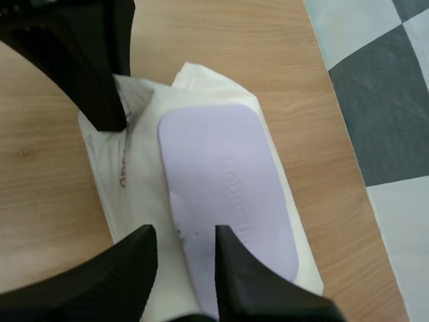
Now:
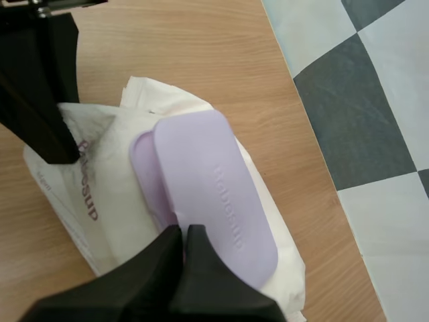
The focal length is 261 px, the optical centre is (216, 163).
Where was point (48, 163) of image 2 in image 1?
[97, 130]
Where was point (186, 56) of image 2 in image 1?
[224, 42]
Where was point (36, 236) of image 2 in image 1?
[80, 201]
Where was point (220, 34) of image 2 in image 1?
[258, 22]
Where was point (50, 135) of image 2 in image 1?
[104, 103]
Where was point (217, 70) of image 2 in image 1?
[253, 58]
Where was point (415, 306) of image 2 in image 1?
out of view
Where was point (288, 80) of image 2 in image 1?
[323, 72]
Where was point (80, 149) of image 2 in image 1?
[127, 119]
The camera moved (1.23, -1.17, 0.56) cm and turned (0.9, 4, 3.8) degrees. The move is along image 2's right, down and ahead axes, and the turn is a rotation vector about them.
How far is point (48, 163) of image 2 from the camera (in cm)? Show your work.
Match in image 1: (97, 130)
Lens distortion: small
With the camera's turn undone = (97, 130) rotated by (-0.9, -4, -3.8) degrees = (73, 142)
Disparity in x = 73 - 48 = 25 px
Pixels from centre = 73 - 216 = -143 px
Depth = (focal length * move right - pixels from centre * move ahead) / disparity = (261 * 1.23 - (-143) * 0.56) / 25 = (321.03 - (-80.08)) / 25 = 401.11 / 25 = 16.0 cm
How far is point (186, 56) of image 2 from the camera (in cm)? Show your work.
Match in image 1: (224, 42)
Lens distortion: small
With the camera's turn undone = (224, 42) rotated by (-0.9, -4, -3.8) degrees = (198, 47)
Disparity in x = 198 - 186 = 12 px
Pixels from centre = 198 - 216 = -18 px
Depth = (focal length * move right - pixels from centre * move ahead) / disparity = (261 * 1.23 - (-18) * 0.56) / 12 = (321.03 - (-10.08)) / 12 = 331.11 / 12 = 27.6 cm
